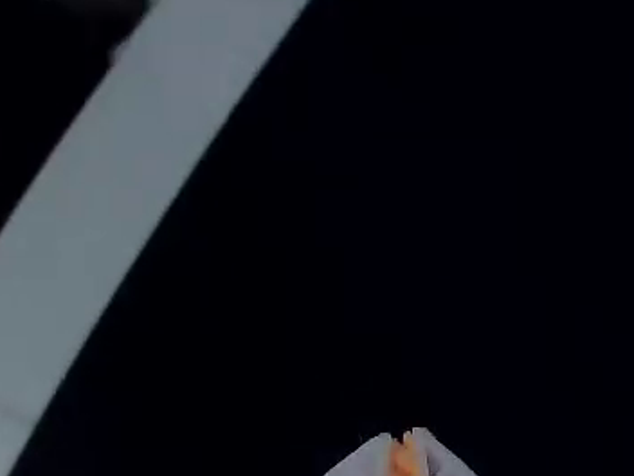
what depth is the spot at (222, 128) at
(Unit: m)
0.609
Find the distance between the spot at (103, 235) and the camera. (Unit: m)
0.654
depth from camera for the spot at (51, 325)
(Unit: m)
0.630
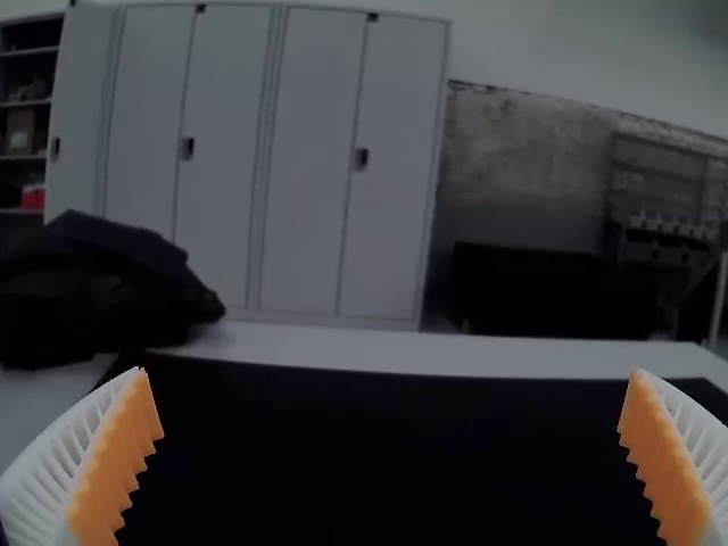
what depth is the spot at (356, 82) at
(Unit: m)
3.348
Find the distance between the spot at (393, 225) and the camera. (Unit: m)
3.575
depth from camera for the spot at (506, 213)
(Unit: m)
4.216
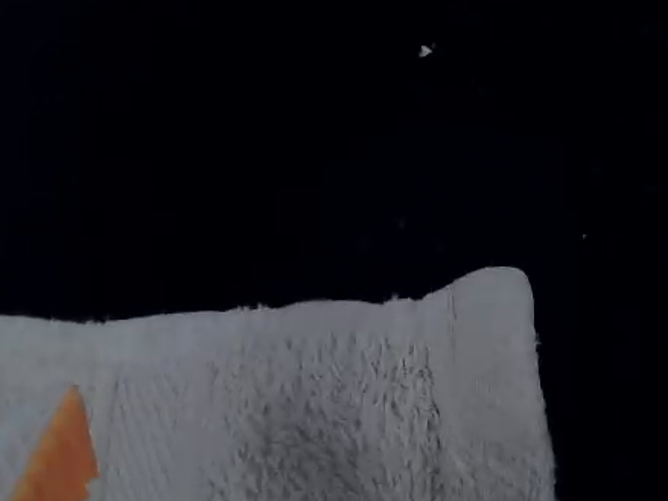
what depth is the spot at (251, 439) at
(Unit: m)
0.145
Find the distance between the spot at (428, 376) and the camera. (Unit: m)
0.134
depth from camera for the spot at (470, 424)
(Unit: m)
0.127
